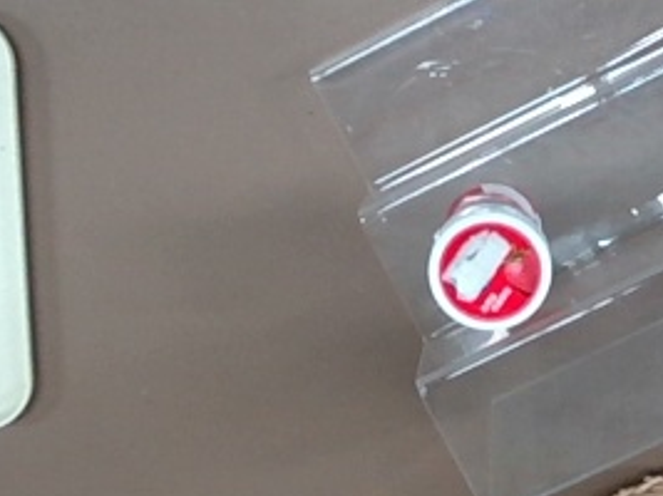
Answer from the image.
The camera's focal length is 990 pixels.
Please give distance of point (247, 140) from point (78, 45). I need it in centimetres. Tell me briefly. Somewhere around 10.9 cm.
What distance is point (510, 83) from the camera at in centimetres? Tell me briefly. Close to 55.0 cm.
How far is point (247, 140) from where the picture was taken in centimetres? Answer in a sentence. Point (247, 140) sits about 59.0 cm away.
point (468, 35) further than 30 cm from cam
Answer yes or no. Yes
